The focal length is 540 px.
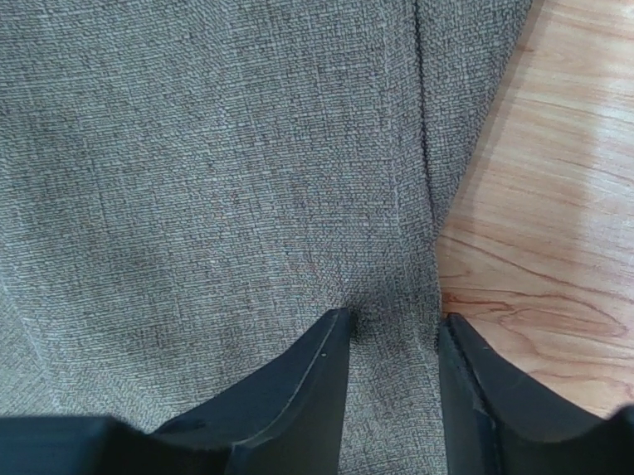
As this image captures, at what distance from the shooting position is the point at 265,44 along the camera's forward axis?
0.134 m

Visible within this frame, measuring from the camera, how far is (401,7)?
0.122 meters

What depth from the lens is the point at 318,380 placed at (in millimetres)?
96

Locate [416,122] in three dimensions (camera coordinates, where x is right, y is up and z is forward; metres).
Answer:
(0.024, 0.028, 0.129)

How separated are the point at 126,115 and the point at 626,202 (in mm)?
130

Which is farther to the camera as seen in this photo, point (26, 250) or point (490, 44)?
point (26, 250)

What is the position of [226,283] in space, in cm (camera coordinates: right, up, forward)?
(-2.5, -1.3, 15.8)

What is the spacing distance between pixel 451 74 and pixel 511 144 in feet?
0.074

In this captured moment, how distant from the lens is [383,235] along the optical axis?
0.139m

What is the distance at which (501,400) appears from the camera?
7.8cm

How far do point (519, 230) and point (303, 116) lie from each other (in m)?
0.062

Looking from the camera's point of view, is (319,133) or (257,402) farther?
(319,133)

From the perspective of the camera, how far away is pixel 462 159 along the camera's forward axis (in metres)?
0.131

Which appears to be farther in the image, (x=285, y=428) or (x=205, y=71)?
(x=205, y=71)

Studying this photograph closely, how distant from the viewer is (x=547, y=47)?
0.119 meters

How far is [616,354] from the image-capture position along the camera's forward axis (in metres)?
0.133

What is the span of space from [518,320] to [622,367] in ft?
0.102

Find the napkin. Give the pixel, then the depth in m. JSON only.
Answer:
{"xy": [143, 149], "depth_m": 0.152}
